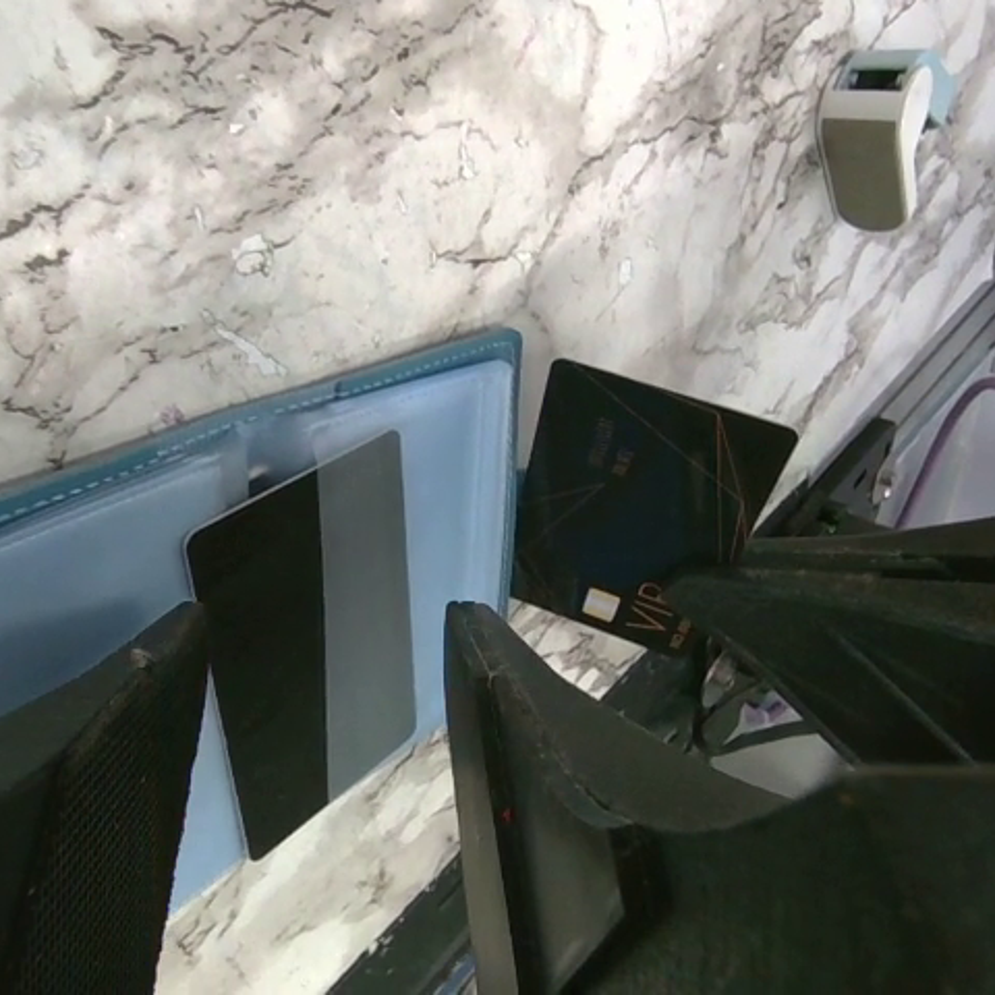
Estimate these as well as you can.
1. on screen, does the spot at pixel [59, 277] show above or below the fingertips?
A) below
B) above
B
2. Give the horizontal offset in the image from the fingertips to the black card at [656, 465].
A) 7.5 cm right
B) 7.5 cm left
A
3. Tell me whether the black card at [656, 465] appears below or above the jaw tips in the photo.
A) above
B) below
A
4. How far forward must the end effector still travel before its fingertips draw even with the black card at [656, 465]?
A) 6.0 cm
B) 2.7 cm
A
